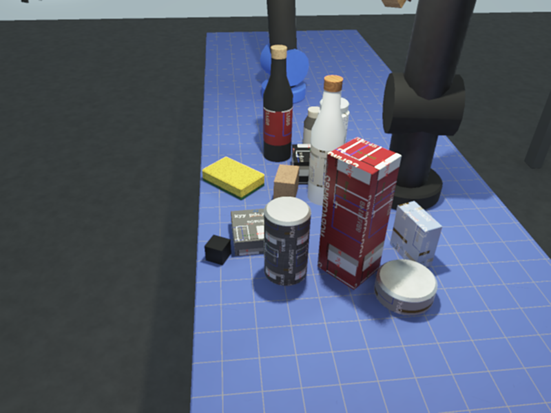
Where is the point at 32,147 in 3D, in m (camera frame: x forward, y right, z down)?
(2.641, -1.367, -0.332)

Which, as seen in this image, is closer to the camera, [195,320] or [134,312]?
[195,320]

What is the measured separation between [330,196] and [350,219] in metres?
0.041

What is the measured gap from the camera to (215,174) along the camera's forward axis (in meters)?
0.897

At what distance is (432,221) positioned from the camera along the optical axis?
69.9 cm

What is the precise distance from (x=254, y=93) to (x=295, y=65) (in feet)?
0.512

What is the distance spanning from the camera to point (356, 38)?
1.691 metres

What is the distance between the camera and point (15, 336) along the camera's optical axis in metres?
1.593

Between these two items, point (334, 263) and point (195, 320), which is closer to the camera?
point (195, 320)

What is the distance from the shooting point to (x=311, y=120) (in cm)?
98.0

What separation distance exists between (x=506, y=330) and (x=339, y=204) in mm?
284

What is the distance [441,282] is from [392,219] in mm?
162

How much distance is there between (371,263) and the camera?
2.293 feet

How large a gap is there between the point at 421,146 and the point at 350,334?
355 millimetres

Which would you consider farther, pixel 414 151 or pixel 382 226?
pixel 414 151

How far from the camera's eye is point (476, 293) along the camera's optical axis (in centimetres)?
69.1

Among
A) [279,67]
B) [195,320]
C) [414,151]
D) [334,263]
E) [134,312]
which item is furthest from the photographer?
[134,312]

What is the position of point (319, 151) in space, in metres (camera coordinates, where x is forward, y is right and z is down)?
(0.802, 0.075, -0.095)

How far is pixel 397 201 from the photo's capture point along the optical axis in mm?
841

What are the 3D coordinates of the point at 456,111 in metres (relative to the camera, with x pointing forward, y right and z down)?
(0.750, 0.289, -0.152)

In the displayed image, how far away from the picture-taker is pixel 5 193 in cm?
227.4

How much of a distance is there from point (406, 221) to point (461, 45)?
27.4 centimetres

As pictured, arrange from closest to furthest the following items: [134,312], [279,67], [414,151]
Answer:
[414,151], [279,67], [134,312]
